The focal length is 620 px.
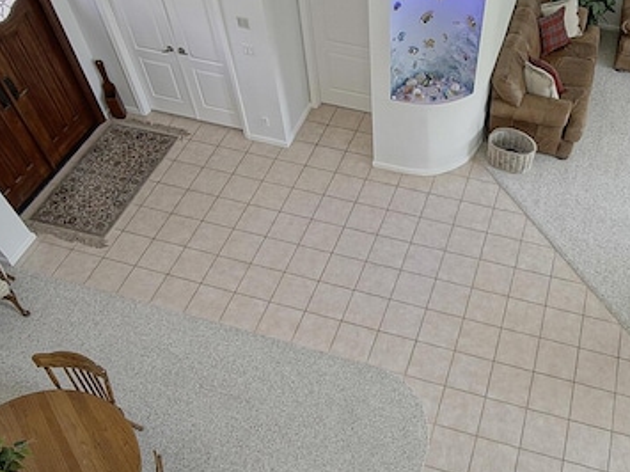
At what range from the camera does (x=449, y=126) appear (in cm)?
584

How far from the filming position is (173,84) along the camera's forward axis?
269 inches

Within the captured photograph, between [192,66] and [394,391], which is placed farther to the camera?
[192,66]

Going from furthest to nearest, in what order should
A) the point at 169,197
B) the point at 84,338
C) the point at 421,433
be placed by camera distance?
the point at 169,197 → the point at 84,338 → the point at 421,433

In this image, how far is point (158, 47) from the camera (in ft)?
21.3

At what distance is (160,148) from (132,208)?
0.84 metres

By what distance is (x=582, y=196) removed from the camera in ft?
19.3

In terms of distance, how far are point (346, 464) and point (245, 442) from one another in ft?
2.53

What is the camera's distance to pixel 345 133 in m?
6.78

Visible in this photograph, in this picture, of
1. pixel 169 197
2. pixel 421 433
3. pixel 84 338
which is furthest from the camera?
pixel 169 197

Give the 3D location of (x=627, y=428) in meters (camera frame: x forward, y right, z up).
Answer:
(4.35, 2.38, -1.47)

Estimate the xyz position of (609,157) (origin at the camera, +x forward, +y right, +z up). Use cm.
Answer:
(619, 312, 84)

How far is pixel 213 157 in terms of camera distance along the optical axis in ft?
22.0

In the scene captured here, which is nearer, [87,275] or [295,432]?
[295,432]

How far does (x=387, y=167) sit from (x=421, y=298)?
165 cm

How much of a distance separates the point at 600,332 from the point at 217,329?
10.6 ft

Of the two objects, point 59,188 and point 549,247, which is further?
point 59,188

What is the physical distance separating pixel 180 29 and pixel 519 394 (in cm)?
457

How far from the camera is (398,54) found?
5455 millimetres

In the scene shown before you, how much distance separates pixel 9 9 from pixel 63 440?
3.93m

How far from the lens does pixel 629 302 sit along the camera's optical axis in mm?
5051

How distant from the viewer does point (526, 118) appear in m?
5.90

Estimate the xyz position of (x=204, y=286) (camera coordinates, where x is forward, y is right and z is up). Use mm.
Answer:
(5620, -940, -453)
